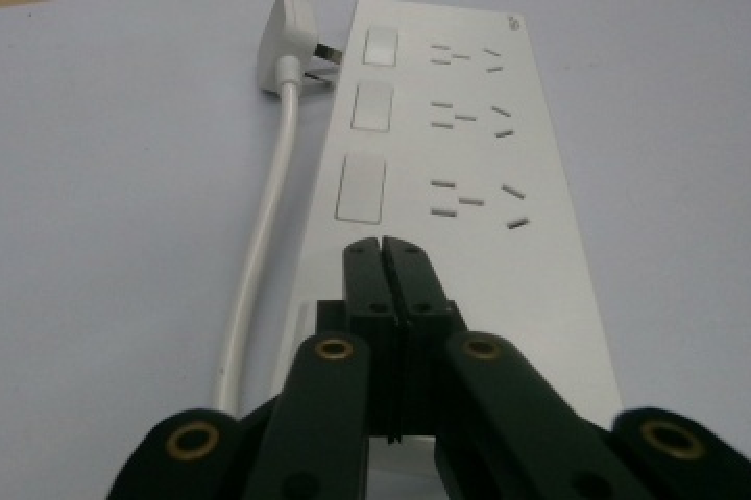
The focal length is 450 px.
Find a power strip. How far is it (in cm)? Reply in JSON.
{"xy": [443, 171], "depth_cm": 15.4}
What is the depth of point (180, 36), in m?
0.247
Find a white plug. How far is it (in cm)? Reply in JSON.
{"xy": [288, 40], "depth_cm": 19.2}
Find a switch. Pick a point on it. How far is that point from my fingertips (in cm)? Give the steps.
Where the fingertips would meet: at (372, 280), depth ~ 11.4 cm
Switch: at (359, 203), depth ~ 14.3 cm
Ahead = object depth - fingertip depth = 14.3 - 11.4 = 2.9 cm
Right of the fingertips ~ -0.1 cm
Down from the fingertips ~ -2.2 cm
Total distance = sqrt(ahead**2 + right**2 + down**2) = sqrt(2.9**2 + (-0.1)**2 + (-2.2)**2) = 3.6 cm
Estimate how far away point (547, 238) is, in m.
0.138
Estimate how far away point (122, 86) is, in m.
0.218
